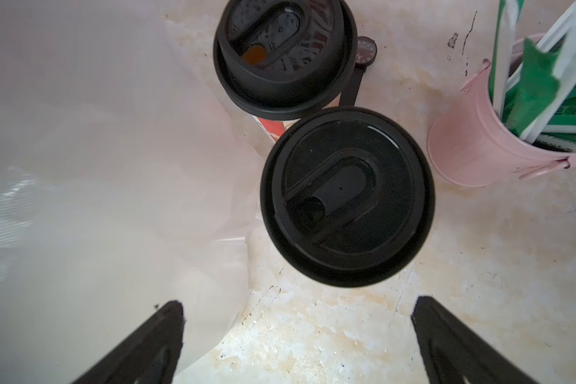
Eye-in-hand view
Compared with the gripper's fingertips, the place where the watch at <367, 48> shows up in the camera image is higher.
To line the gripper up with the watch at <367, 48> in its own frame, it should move 9.1 centimeters to the right and 9.6 centimeters up.
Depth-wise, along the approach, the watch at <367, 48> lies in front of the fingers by 30.1 centimeters.
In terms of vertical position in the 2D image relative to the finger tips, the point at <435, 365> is further down.
